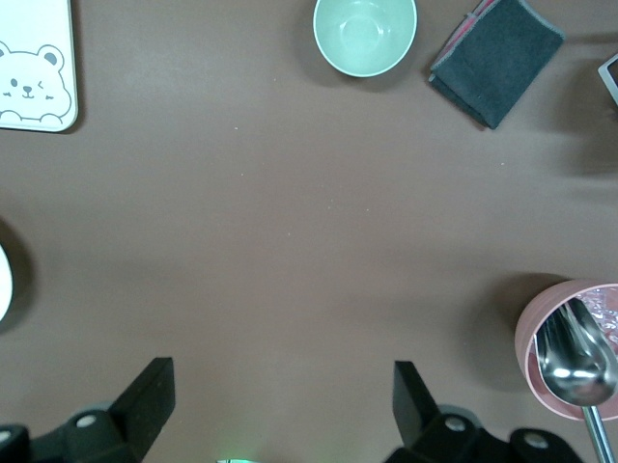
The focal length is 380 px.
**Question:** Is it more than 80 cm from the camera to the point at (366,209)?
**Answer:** nope

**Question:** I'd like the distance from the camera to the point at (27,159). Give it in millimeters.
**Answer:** 527 mm

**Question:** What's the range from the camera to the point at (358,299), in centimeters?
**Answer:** 56.2 cm

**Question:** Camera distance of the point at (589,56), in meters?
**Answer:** 0.480 m

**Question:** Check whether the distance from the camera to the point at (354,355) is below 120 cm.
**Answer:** yep

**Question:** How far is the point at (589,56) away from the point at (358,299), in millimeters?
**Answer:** 446 mm

